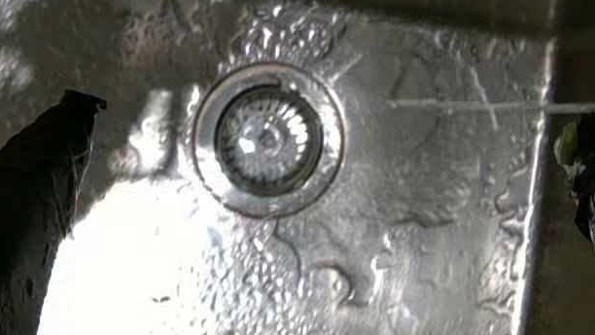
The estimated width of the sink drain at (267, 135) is 4.4 in.
